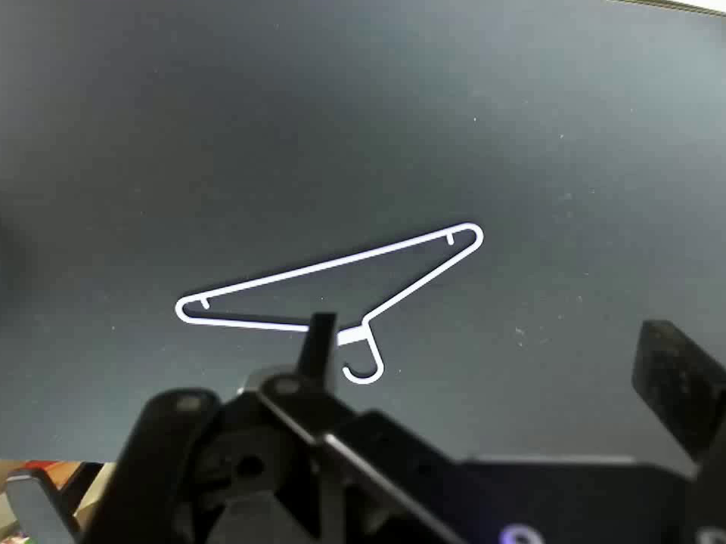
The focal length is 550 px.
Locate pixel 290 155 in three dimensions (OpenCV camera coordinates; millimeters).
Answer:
(-76, -124, 593)

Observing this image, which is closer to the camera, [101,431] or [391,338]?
[391,338]

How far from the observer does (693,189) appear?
62.6 cm

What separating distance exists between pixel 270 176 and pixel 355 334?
23.5 cm

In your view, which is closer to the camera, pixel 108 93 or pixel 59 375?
pixel 108 93

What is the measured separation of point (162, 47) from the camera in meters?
0.53

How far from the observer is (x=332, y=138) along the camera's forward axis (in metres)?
0.58

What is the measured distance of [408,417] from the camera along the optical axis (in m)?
0.81

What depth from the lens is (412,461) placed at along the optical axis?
86 millimetres

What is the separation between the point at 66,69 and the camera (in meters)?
0.54

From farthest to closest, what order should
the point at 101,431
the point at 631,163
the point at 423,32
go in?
the point at 101,431, the point at 631,163, the point at 423,32

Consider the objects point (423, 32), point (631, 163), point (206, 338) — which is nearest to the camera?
point (423, 32)

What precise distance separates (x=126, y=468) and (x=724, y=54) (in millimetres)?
658

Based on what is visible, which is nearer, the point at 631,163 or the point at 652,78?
the point at 652,78

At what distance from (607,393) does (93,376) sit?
0.72 metres

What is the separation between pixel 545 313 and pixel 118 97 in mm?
552

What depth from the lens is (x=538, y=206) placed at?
2.076ft

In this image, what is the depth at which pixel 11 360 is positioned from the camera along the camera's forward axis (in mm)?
730

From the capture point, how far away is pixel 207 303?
69.2 centimetres

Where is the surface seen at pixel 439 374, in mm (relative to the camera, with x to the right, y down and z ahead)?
(107, 143, 768)

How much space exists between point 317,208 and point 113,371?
36.3cm

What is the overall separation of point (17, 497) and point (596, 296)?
41.42 inches

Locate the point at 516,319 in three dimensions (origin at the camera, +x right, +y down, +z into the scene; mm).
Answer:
(202, 63, 719)
